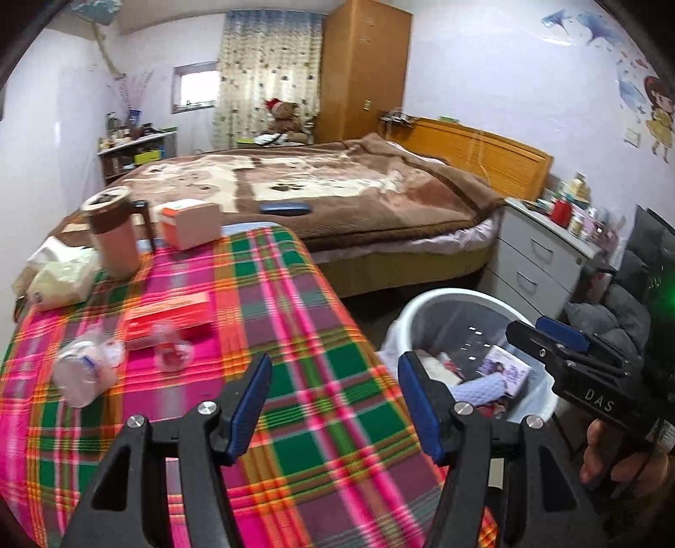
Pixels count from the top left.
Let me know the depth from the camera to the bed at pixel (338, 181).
Close to 102.8 cm.
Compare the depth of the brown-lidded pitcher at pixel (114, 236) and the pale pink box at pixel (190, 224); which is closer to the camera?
It looks like the brown-lidded pitcher is nearer.
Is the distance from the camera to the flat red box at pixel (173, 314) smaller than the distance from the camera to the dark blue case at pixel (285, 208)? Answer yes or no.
Yes
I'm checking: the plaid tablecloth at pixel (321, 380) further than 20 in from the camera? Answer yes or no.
No
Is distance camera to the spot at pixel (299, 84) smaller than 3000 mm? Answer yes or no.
Yes
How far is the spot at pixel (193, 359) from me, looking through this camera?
22.9 cm, roughly.
